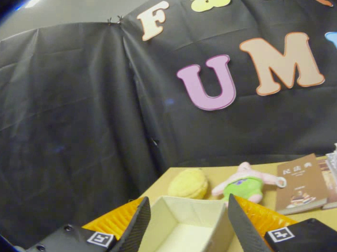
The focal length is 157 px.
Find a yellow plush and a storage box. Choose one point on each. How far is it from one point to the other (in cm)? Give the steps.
Yellow plush: at (188, 183), depth ≈ 55.2 cm
Storage box: at (181, 242), depth ≈ 36.3 cm
Difference in the image plane ≈ 16.2 cm
Depth difference = 55.2 - 36.3 = 18.9 cm
Distance = √(difference in the image plane² + depth difference²) = √(16.2² + 18.9²) = 24.9 cm
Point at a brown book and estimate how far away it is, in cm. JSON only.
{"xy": [302, 183], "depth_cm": 38.7}
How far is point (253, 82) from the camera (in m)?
0.675
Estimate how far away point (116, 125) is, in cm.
85.1
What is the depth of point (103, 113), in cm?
77.9
